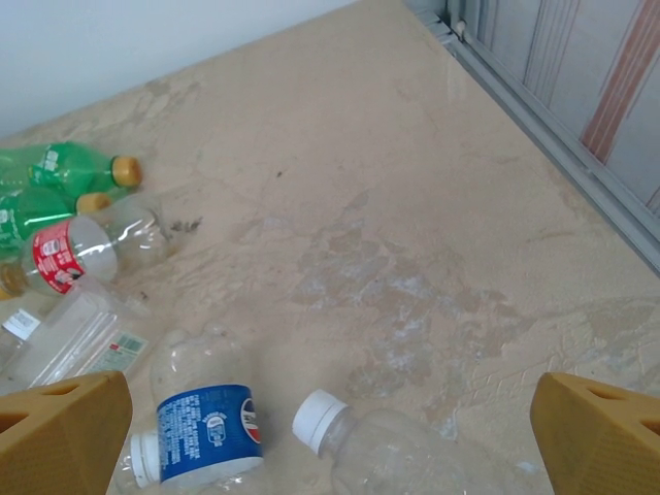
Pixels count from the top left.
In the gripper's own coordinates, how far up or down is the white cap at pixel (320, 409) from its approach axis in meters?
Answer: 0.110 m down
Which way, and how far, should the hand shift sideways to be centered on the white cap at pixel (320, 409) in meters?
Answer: 0.006 m left
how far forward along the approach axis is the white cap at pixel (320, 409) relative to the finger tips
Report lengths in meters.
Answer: 0.091 m
